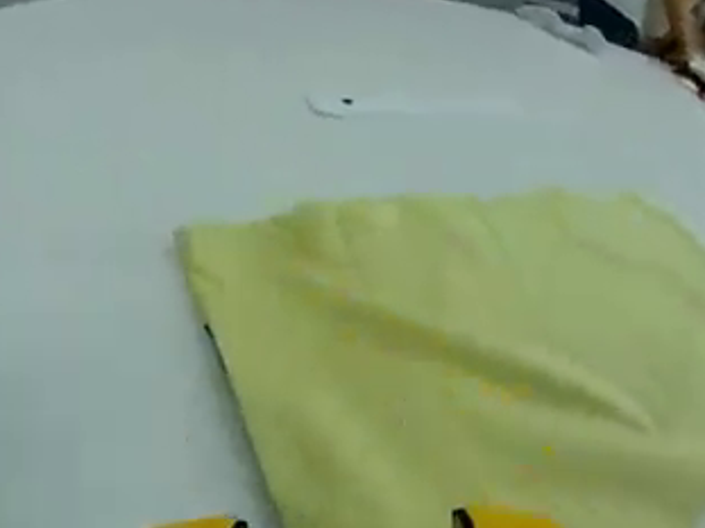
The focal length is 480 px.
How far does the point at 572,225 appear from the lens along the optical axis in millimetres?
296

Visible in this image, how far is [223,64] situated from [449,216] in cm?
26.9

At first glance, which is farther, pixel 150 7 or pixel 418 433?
pixel 150 7

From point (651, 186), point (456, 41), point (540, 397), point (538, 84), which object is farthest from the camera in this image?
point (456, 41)

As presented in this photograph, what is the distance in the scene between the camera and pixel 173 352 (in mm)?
175

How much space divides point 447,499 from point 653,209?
1.074ft

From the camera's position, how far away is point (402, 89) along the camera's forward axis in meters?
0.42

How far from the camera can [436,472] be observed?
6.11 inches

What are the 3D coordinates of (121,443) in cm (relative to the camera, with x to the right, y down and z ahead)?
(-7.9, 6.0, 14.3)

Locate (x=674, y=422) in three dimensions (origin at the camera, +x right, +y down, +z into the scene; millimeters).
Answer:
(158, 74, 187)

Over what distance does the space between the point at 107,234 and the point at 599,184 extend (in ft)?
1.19

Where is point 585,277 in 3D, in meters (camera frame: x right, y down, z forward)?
(0.135, 0.006, 0.256)

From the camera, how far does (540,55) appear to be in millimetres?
704

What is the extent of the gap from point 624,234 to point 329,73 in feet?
0.95

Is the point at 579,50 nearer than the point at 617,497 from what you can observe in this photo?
No

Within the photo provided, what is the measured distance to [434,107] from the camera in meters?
0.40

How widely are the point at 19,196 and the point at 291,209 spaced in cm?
16.2

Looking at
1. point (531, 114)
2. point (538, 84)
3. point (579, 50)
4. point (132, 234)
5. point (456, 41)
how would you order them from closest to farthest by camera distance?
point (132, 234) < point (531, 114) < point (538, 84) < point (456, 41) < point (579, 50)

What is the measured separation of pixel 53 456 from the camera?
0.13 metres

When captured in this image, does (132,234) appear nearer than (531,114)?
Yes

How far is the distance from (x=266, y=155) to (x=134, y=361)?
16.6 centimetres

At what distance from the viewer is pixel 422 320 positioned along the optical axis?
208 millimetres

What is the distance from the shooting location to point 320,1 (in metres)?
0.69
